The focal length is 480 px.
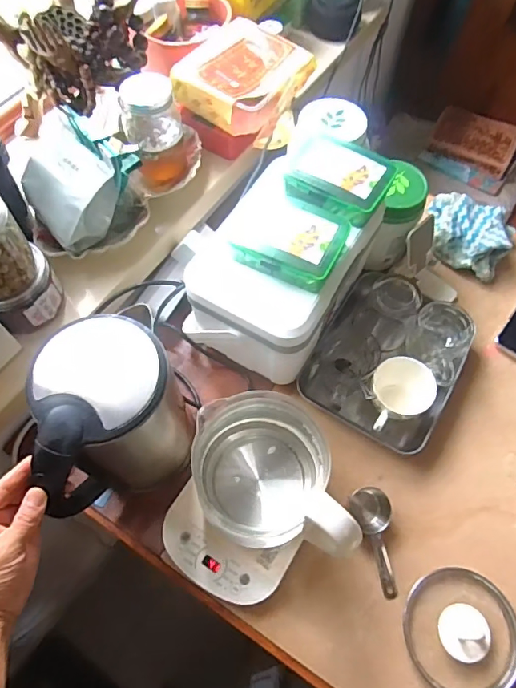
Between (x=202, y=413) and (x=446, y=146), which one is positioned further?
(x=446, y=146)

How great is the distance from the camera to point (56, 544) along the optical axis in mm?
1144

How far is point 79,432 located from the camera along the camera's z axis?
1.443ft

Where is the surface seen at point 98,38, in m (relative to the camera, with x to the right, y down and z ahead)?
(-0.212, -0.408, 0.634)

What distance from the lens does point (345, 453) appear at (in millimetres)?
674

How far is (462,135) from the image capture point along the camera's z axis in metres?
1.31

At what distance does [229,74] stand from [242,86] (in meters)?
0.03

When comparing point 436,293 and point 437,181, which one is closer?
point 436,293

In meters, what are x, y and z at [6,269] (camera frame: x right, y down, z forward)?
(-0.281, -0.084, 0.532)

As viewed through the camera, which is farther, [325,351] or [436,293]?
[436,293]

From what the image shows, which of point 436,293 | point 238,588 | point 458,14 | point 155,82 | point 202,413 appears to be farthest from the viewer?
point 458,14

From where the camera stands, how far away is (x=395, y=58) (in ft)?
4.52

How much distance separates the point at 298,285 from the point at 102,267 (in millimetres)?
296

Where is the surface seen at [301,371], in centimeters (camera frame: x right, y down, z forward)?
(6.3, 4.0, 68.2)

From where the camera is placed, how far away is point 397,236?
2.465 ft

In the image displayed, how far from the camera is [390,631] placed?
575mm

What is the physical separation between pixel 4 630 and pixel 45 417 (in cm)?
18.5

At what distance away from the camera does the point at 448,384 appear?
2.223ft

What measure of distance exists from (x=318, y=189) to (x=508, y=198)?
0.92 metres

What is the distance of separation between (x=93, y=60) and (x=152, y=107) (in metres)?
0.10

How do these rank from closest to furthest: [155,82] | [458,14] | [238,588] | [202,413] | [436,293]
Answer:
[202,413]
[238,588]
[155,82]
[436,293]
[458,14]

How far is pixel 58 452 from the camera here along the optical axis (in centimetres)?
44.0

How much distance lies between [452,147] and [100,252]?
106.8 cm
